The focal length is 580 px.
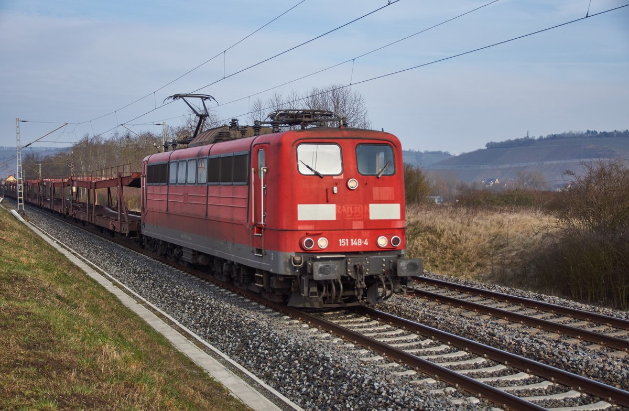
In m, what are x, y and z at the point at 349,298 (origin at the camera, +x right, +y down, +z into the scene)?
(0.72, 1.90, 11.88)

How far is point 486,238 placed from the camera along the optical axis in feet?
67.1

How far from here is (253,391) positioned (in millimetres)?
7309

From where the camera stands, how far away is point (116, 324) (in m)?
9.34

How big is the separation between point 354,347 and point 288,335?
1171 millimetres

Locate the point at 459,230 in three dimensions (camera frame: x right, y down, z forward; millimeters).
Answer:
(5330, 932, 21328)

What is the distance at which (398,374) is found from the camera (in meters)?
7.50

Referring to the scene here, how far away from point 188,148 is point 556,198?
1137 cm

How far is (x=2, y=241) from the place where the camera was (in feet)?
50.5

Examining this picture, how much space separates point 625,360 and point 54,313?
7.91 m

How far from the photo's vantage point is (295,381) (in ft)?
25.4

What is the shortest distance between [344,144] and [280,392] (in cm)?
495

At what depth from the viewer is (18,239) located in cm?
1766

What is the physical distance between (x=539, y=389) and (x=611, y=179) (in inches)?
417

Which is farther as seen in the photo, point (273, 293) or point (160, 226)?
point (160, 226)

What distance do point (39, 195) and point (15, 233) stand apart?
122 feet

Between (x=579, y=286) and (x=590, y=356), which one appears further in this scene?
(x=579, y=286)

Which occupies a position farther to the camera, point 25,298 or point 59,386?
point 25,298

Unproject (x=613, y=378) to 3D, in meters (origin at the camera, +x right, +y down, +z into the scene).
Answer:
(3.79, 2.19, 7.38)

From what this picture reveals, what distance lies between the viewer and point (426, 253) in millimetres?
21391

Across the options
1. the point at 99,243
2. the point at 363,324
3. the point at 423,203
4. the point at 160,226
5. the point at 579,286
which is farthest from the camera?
the point at 423,203

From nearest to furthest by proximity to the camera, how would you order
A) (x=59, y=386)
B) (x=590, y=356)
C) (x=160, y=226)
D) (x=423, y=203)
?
(x=59, y=386) < (x=590, y=356) < (x=160, y=226) < (x=423, y=203)

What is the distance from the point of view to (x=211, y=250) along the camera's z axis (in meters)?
13.8
